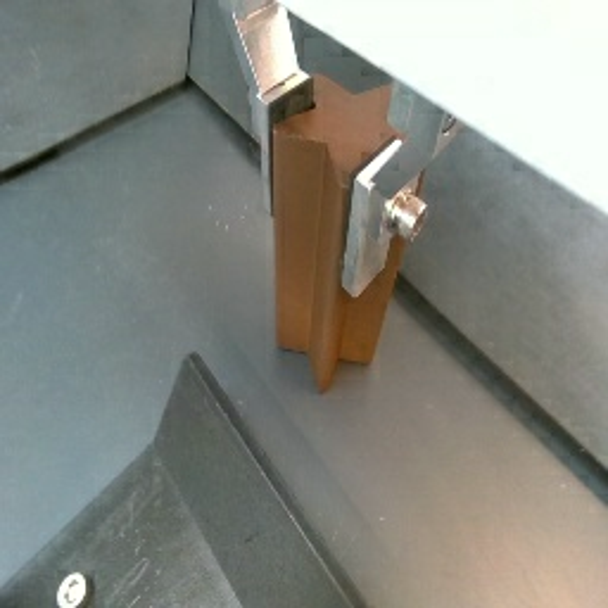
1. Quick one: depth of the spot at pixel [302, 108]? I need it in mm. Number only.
144
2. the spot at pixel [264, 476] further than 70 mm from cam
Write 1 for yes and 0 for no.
1
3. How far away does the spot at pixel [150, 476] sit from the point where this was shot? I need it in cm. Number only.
17
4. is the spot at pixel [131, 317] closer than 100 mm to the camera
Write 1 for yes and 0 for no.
0
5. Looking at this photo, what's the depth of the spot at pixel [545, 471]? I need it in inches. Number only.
7
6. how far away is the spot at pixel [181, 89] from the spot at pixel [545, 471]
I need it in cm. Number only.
34
